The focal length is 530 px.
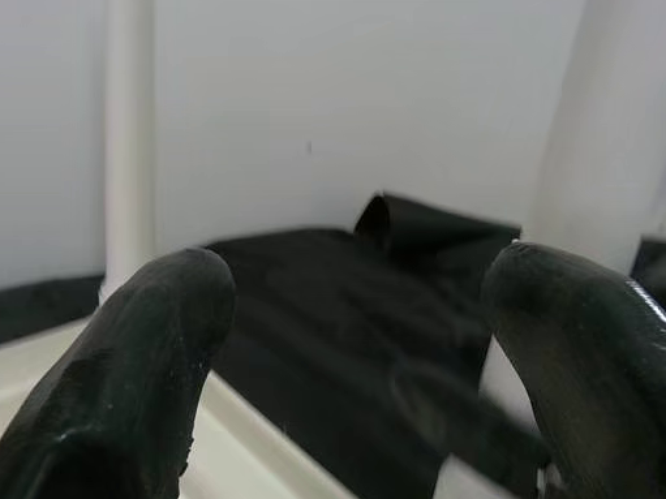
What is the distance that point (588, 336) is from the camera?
71 mm

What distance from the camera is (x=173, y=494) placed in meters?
0.07

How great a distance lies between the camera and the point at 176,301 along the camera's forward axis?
7.5cm

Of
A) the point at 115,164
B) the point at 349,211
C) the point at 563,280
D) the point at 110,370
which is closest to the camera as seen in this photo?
the point at 110,370

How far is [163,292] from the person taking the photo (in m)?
0.07

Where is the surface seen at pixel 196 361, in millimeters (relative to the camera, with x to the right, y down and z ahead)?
(-20, 16, 77)

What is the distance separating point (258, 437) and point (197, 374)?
251mm

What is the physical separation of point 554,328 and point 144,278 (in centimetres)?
6.2

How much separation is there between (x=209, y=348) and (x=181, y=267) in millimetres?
14

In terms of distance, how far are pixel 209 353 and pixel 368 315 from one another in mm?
418

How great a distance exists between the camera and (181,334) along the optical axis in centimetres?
7.3

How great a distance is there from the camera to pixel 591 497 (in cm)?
7.0

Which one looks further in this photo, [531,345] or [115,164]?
[115,164]

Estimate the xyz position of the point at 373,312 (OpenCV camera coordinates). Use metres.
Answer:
(0.038, 0.059, 0.506)

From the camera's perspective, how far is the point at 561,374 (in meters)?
0.08

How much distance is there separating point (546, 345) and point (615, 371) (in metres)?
0.01

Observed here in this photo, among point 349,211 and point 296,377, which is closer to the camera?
point 296,377

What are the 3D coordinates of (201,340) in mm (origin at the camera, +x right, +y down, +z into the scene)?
(-20, 14, 79)

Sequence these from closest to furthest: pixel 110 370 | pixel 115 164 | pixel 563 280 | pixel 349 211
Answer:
pixel 110 370 < pixel 563 280 < pixel 115 164 < pixel 349 211

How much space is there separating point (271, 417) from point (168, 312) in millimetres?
302

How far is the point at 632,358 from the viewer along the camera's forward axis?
0.06 meters

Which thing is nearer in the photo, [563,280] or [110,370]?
[110,370]

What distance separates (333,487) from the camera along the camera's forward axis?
0.28 m
